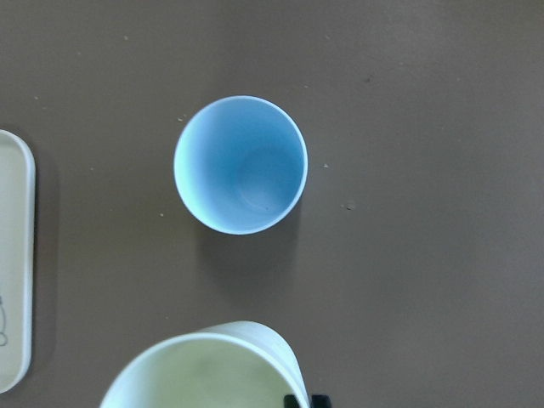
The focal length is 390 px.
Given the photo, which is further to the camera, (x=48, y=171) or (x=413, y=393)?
(x=48, y=171)

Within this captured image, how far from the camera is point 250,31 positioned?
0.306 metres

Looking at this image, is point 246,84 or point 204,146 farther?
point 246,84

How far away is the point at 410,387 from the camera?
0.908 feet

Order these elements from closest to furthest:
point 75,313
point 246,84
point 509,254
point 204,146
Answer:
point 204,146
point 509,254
point 246,84
point 75,313

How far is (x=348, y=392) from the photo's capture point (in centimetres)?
28.4

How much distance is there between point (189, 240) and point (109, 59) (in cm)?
16.6

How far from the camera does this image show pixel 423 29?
0.928 ft

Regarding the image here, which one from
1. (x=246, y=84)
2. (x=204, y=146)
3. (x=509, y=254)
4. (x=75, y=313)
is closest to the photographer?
(x=204, y=146)

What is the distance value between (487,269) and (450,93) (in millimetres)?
126

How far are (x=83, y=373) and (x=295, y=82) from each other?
0.291 m

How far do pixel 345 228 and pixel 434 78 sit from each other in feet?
0.408

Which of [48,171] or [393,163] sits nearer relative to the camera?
[393,163]

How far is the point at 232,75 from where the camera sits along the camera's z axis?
0.308m

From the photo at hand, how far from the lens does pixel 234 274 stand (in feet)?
0.992

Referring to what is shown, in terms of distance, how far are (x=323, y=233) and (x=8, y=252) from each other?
0.269 meters

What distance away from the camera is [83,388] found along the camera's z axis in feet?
1.058

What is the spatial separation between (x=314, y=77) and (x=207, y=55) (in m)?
0.087

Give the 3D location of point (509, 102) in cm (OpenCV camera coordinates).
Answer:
(16.4, -6.9, 27.1)

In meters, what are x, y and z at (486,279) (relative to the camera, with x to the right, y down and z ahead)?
(0.147, 0.053, 0.270)

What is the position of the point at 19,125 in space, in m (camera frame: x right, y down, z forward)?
(-0.220, -0.067, 0.341)

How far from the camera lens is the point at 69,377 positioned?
32.5 cm

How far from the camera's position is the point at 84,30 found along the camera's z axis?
332mm
